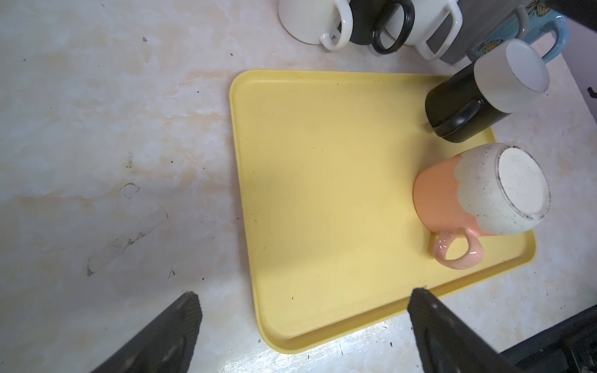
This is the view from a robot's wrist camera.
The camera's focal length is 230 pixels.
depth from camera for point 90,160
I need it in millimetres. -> 209 millimetres.
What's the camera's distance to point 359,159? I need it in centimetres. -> 27.9 centimetres.
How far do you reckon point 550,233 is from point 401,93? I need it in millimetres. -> 304 millimetres.
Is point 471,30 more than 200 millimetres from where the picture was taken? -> Yes.
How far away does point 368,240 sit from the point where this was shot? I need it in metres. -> 0.258 metres.
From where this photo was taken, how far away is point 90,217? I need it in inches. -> 7.9 inches.
